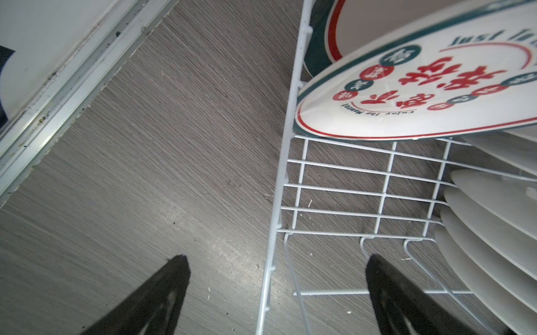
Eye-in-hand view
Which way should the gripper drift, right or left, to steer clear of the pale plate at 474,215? left
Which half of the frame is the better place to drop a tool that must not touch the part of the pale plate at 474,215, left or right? left
